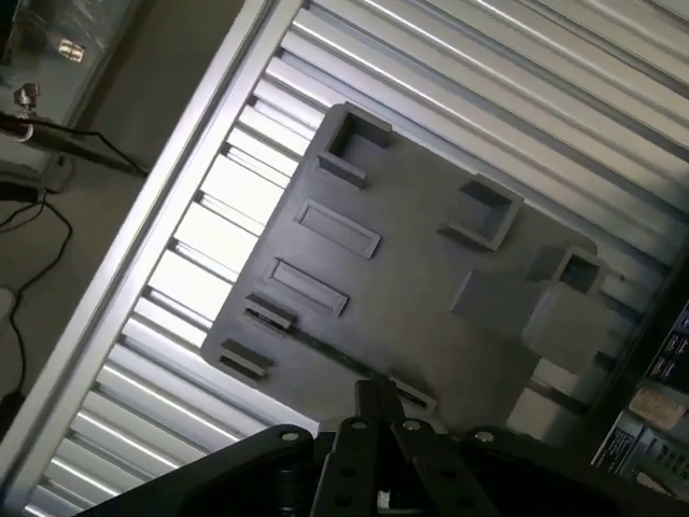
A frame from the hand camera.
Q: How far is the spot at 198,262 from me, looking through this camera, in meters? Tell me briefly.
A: The spot at 198,262 lies at roughly 0.311m from the camera.
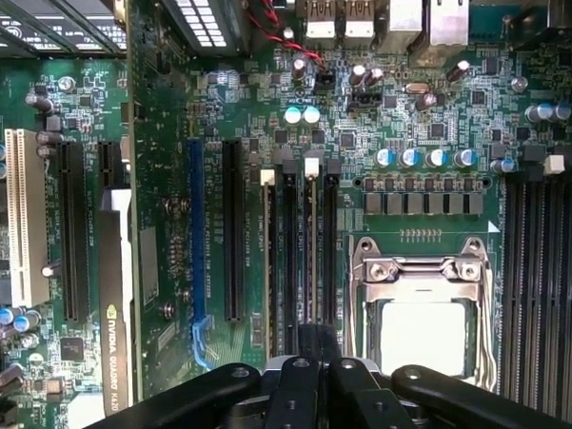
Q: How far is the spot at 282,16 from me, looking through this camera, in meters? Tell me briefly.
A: The spot at 282,16 lies at roughly 0.174m from the camera.
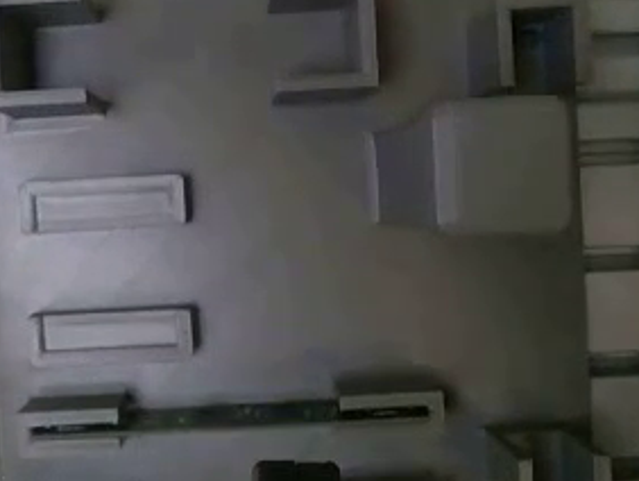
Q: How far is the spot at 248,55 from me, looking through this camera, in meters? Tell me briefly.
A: The spot at 248,55 lies at roughly 0.319m from the camera.
